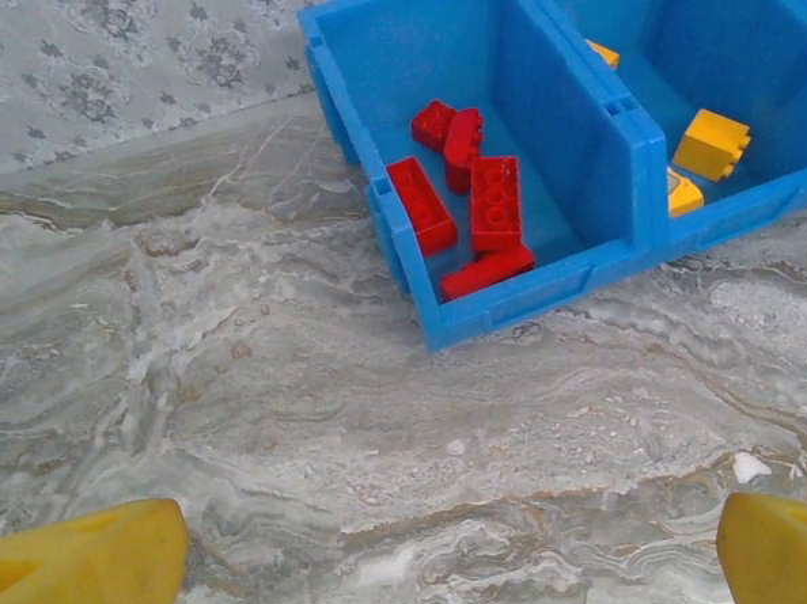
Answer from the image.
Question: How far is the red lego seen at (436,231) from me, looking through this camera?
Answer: Around 14.4 in.

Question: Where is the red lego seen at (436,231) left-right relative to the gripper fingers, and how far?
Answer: 0.3 in left.

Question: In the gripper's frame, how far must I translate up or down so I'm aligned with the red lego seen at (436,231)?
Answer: 1.1 in down.

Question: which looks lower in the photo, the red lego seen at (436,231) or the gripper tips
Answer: The gripper tips.

